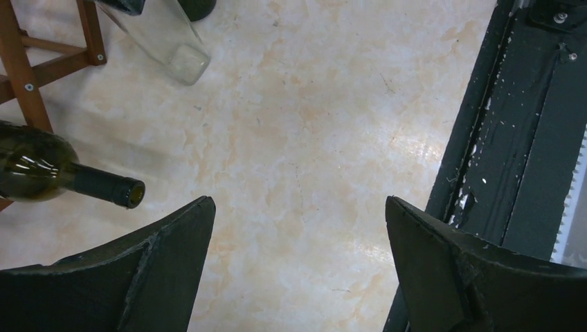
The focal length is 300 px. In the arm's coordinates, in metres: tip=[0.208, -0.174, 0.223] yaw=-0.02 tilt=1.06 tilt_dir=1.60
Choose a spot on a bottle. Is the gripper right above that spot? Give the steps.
Bottle: pixel (41, 171)
Spot straight below the gripper: (315, 216)
Gap right in the image ≈ -0.257 m
Gap up in the image ≈ 0.039 m
Image right, in the arm's axes = (cos(yaw), sin(yaw)) = (cos(-0.02), sin(-0.02)) = (1.000, -0.020)
Image up, in the arm's axes = (-sin(yaw), cos(yaw)) = (0.020, 1.000)
Move = gap right * image right + gap up * image up = -0.257 * (1.000, -0.020) + 0.039 * (0.020, 1.000) = (-0.256, 0.044) m
New position = tip + move = (0.208, -0.174) + (-0.256, 0.044) = (-0.048, -0.130) m
Distance to move = sqrt((-0.256)^2 + 0.044^2) = 0.260 m
Lined up (within 0.02 m)? 0.260 >= 0.02, so no
